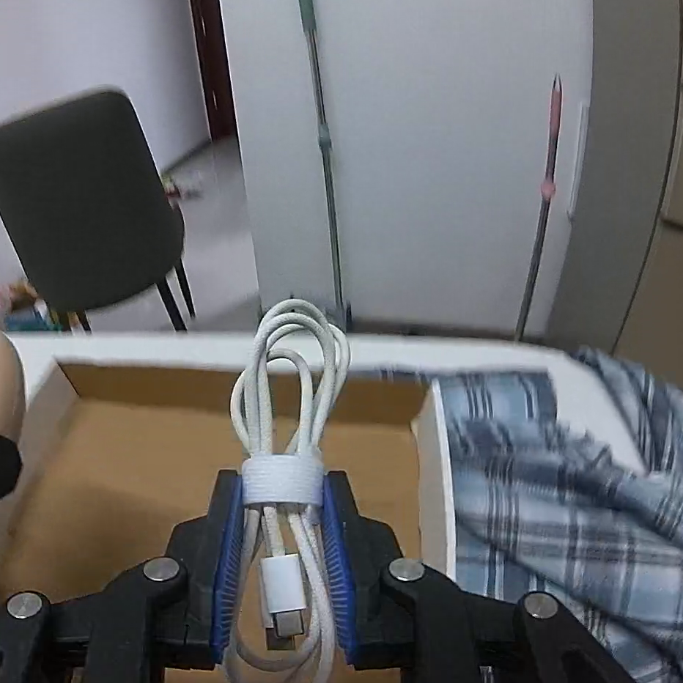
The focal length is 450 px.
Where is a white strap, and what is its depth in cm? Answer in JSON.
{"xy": [283, 464], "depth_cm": 11.4}
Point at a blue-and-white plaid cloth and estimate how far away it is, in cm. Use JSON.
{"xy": [607, 523], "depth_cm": 16.8}
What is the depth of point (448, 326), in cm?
138.8
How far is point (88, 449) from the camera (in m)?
0.270
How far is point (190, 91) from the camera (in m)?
3.260
